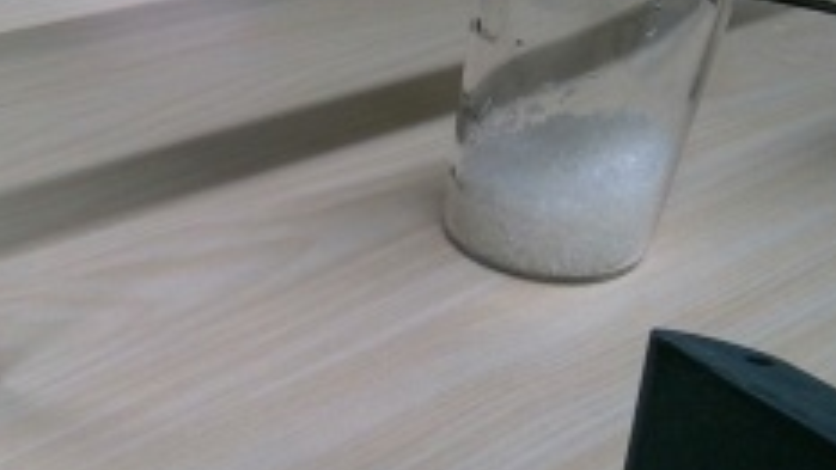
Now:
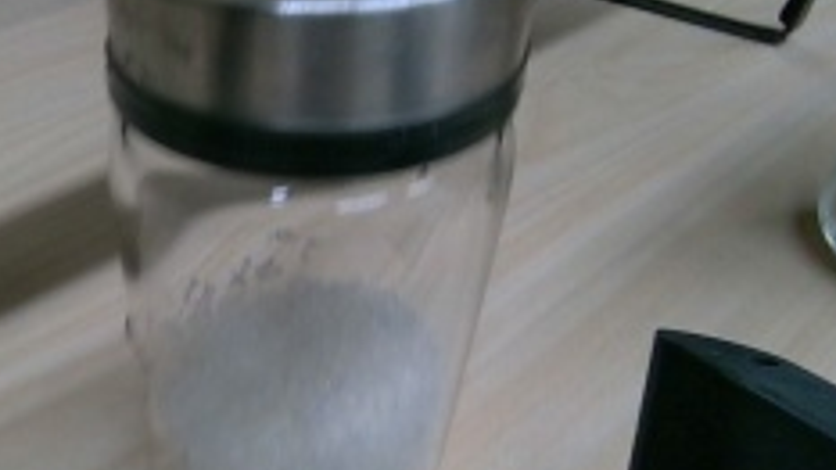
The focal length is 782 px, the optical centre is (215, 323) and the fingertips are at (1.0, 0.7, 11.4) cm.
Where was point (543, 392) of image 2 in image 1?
[727, 215]
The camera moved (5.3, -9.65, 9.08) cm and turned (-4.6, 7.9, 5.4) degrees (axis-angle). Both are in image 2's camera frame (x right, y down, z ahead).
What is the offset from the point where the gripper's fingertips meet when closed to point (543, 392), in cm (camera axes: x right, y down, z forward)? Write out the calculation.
Same point in image 1: (727, 215)
Lens distortion: small
With the camera's turn undone = (727, 215) rotated by (4.6, -7.9, -5.4) degrees = (577, 120)
Disparity in y = 120 - 392 = -272 px
Pixels from centre = 120 - 323 = -203 px
Depth = (focal length * move down - pixels from centre * move ahead) / disparity = (782 * (-9.65) - (-203) * 9.08) / (-272) = (-7546.3 - (-1843.24)) / (-272) = -5703.06 / (-272) = 21.0 cm
Right of the camera = (x - centre x) * depth / focal length = (543 - 215) * 21.0 / 782 = 8.8 cm
Down from the camera = (y - centre y) * depth / focal length = (392 - 323) * 21.0 / 782 = 1.9 cm
From the fingertips = (right, down, depth) - fingertips = (8.8, 1.9, 21.0) - (1.0, 0.7, 11.4) = (7.8, 1.2, 9.6) cm
Between the fingers? no
